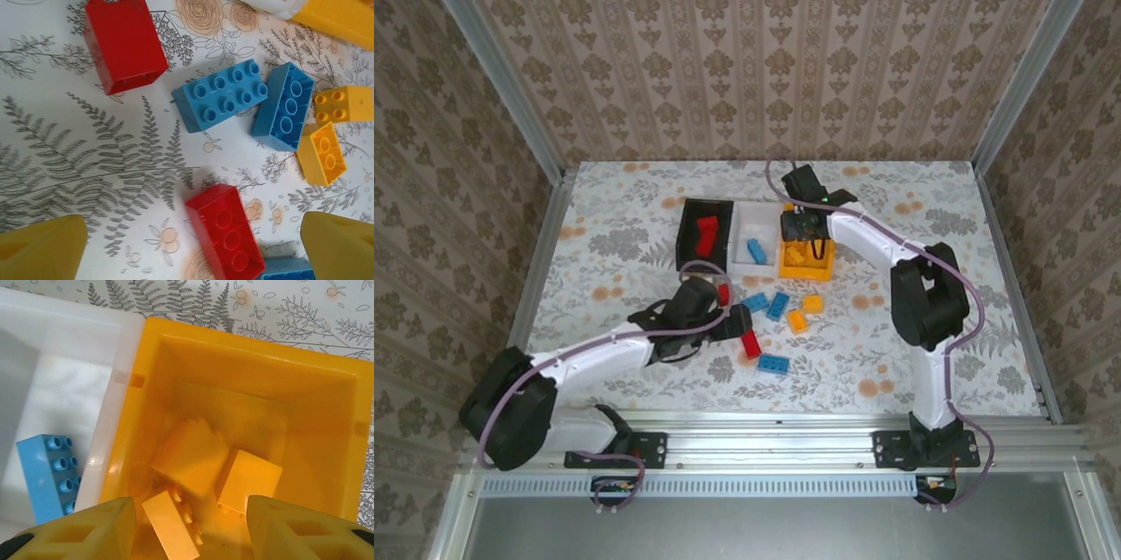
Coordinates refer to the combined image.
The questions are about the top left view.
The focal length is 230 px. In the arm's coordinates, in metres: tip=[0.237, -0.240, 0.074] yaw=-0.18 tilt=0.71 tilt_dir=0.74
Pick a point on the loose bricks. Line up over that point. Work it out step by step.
Loose bricks: at (221, 94)
Where the gripper would land: (150, 201)
Gap right in the image ≈ 0.041 m
Gap up in the image ≈ 0.069 m
Image right, in the arm's axes = (cos(yaw), sin(yaw)) = (cos(-0.18), sin(-0.18)) = (0.984, -0.179)
Image up, in the arm's axes = (-sin(yaw), cos(yaw)) = (0.179, 0.984)
Move = gap right × image right + gap up × image up = 0.041 × (0.984, -0.179) + 0.069 × (0.179, 0.984) = (0.053, 0.061) m
Goal = tip + move = (0.237, -0.240) + (0.053, 0.061) = (0.290, -0.179) m
Length of the move = √(0.053² + 0.061²) = 0.081 m
Lined up already (within 0.02 m)? 0.081 ≥ 0.02, so no
